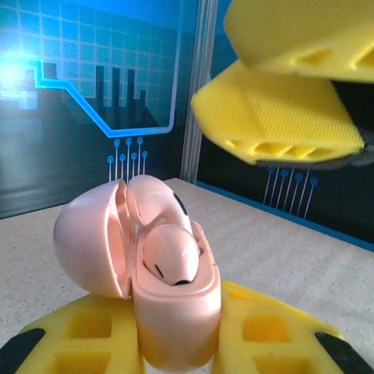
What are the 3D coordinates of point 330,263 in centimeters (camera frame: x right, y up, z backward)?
(25.6, -13.7, -54.8)

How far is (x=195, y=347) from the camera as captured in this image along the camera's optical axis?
2.52 inches

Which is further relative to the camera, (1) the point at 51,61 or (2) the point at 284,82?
(1) the point at 51,61

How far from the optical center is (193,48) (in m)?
0.834

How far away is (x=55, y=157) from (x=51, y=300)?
330 millimetres

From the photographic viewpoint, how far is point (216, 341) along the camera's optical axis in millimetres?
67

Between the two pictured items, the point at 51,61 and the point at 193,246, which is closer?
the point at 193,246

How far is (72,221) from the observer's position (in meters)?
0.065

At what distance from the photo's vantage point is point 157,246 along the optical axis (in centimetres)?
6.9

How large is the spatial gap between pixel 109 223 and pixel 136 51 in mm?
715

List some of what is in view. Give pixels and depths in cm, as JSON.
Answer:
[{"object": "pink charging case", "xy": [174, 312], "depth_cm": 6.1}]

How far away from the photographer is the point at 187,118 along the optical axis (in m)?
0.890

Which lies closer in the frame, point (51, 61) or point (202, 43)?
point (51, 61)

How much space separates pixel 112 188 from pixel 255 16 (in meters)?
0.051

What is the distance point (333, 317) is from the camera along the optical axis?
1.361 ft

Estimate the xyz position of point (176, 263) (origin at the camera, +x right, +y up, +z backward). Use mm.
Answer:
(-2, -16, -65)

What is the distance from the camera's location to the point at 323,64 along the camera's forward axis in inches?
2.41

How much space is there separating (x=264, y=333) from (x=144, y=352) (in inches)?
1.07
